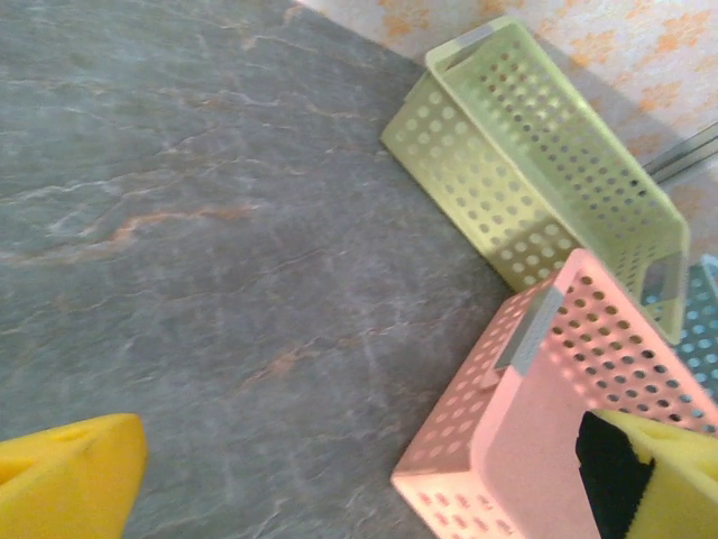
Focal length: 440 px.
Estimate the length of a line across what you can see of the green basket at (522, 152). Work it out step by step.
True span ≈ 28.5 cm
Opposite edges: (427, 54), (672, 342)
Span in the image = √((672 − 427)² + (342 − 54)²) = 378 px
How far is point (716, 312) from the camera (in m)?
0.42
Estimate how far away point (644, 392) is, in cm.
34.7
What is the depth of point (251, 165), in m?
0.30
